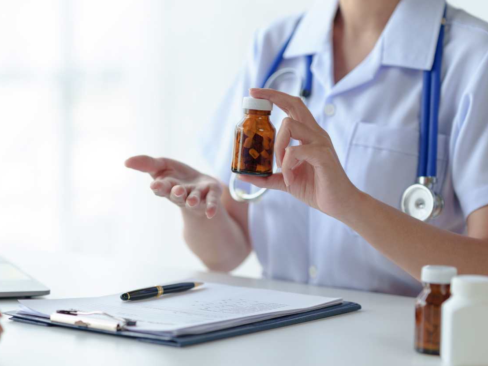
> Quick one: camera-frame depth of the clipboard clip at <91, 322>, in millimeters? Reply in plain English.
948 mm from the camera.
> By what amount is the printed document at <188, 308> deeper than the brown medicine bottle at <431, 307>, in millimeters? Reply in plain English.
Around 136 mm deeper.
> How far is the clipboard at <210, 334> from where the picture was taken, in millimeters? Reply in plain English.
926 mm or so.
